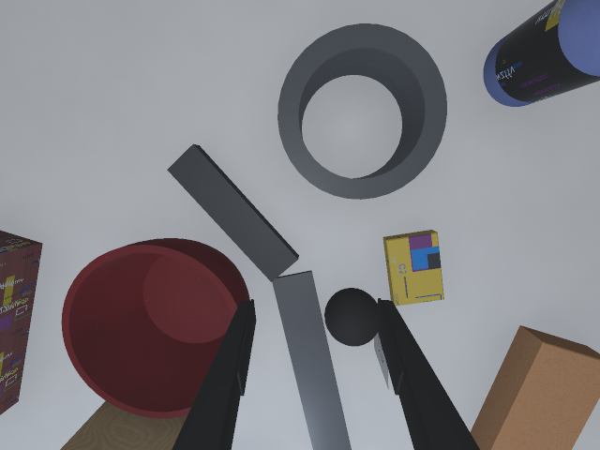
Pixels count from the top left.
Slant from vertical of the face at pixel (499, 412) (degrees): 0
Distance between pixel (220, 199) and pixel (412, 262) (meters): 0.15
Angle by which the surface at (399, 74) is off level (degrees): 90
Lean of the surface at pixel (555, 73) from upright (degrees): 0
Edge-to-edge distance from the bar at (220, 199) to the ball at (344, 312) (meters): 0.04
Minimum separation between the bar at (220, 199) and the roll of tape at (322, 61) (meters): 0.05
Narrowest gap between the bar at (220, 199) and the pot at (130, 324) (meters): 0.01
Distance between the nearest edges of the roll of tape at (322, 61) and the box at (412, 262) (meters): 0.04
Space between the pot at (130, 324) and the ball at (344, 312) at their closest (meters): 0.06
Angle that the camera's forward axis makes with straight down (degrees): 10
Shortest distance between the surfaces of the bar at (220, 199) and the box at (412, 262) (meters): 0.07
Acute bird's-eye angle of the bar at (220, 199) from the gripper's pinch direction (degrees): 49
